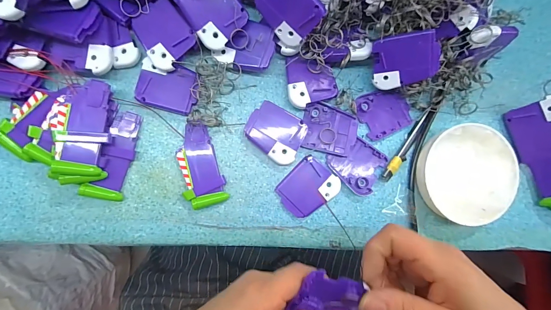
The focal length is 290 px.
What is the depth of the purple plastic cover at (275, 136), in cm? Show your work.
Opposite edges: (248, 118), (299, 147)
Real size ≈ 6.3 cm
Size in pixels = √((299 − 248)² + (147 − 118)²) = 59 px
Depth = focal length × real size ÷ size in pixels = 290 × 6.3 ÷ 59 = 31.0 cm
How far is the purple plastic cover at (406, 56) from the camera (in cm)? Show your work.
Opposite edges: (372, 51), (441, 51)
Real size ≈ 7.0 cm
Size in pixels = 441 − 372 = 69 px
Depth = focal length × real size ÷ size in pixels = 290 × 7.0 ÷ 69 = 29.4 cm
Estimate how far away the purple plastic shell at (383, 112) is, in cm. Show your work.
Opposite edges: (359, 122), (406, 99)
Real size ≈ 5.8 cm
Size in pixels = √((406 − 359)² + (122 − 99)²) = 52 px
Depth = focal length × real size ÷ size in pixels = 290 × 5.8 ÷ 52 = 32.3 cm
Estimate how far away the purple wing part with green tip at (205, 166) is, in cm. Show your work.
Opposite edges: (188, 123), (208, 206)
Real size ≈ 9.1 cm
Size in pixels = √((208 − 188)² + (206 − 123)²) = 85 px
Depth = focal length × real size ÷ size in pixels = 290 × 9.1 ÷ 85 = 31.0 cm
